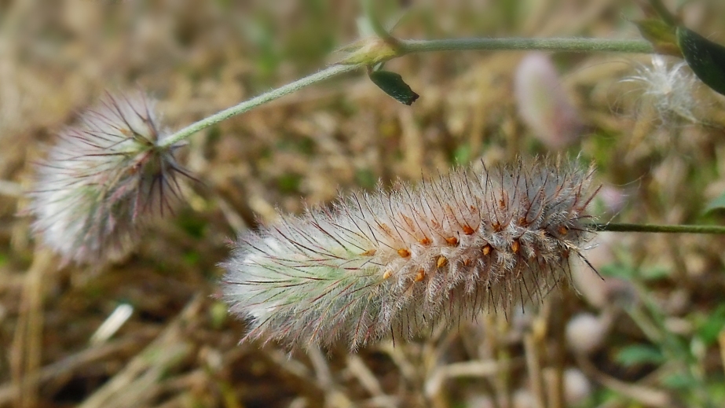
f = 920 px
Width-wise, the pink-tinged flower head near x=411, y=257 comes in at 0.9cm.
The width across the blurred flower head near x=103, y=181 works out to 0.9cm.
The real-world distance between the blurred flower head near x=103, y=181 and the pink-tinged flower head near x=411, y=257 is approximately 2.6cm.
